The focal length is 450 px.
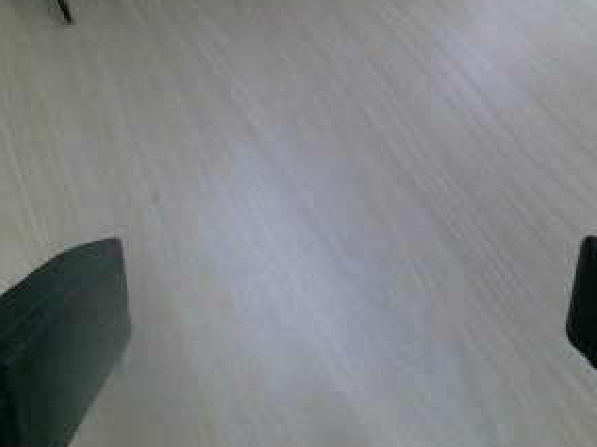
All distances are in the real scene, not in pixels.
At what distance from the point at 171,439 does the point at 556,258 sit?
21.5 cm

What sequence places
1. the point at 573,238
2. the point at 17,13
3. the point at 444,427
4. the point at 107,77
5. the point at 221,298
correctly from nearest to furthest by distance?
the point at 444,427
the point at 221,298
the point at 573,238
the point at 107,77
the point at 17,13

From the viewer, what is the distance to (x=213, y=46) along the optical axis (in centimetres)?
31.5

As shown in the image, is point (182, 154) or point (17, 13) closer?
point (182, 154)

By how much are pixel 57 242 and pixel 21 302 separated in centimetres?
19.4

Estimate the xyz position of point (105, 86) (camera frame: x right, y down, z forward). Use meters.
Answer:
(-0.126, -0.089, 0.295)

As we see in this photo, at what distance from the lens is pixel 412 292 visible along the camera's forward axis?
232mm

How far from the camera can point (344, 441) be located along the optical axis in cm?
19.8

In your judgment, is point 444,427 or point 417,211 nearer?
point 444,427

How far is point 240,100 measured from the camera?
0.956 feet

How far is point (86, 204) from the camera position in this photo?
0.252 metres

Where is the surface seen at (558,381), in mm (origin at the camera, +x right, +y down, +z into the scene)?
(124, 75, 212)

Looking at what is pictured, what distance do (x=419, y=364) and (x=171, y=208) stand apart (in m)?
0.153

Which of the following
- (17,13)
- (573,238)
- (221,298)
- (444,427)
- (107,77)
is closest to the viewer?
(444,427)

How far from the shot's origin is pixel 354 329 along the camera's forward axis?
222mm

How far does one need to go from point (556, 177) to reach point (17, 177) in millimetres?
316

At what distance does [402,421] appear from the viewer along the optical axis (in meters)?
0.203

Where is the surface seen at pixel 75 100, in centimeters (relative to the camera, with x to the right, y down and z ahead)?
(-14.1, -7.8, 28.8)

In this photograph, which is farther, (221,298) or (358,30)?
(358,30)

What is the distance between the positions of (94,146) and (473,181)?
0.743 feet

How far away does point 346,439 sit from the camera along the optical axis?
199 mm

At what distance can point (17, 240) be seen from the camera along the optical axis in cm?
24.1

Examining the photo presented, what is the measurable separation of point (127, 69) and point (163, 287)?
16.0 centimetres
